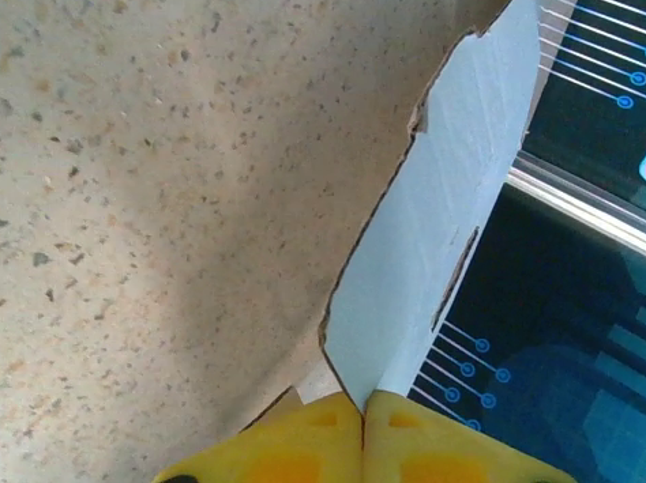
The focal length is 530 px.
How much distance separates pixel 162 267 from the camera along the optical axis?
15.7cm

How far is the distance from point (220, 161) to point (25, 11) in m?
0.070

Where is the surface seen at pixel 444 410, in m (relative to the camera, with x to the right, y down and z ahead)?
(0.147, 0.203, 0.633)

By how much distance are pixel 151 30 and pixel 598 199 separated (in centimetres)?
71.5

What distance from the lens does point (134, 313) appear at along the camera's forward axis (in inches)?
6.19

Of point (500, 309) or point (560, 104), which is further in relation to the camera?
point (500, 309)

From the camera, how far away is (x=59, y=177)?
11.0 cm

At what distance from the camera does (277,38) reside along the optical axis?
145mm

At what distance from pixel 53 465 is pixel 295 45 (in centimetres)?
14.5

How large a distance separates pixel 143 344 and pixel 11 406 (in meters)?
0.042

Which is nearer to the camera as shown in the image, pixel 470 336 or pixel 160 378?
pixel 160 378

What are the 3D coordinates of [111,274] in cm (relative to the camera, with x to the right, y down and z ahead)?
(-5.4, 0.8, 13.9)

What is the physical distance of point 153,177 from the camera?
134 mm

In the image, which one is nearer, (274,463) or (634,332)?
(274,463)

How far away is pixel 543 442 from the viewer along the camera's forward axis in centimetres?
60.5

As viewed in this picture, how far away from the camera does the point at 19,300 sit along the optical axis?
119 mm

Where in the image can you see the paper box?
[458, 189]

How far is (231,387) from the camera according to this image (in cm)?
25.5
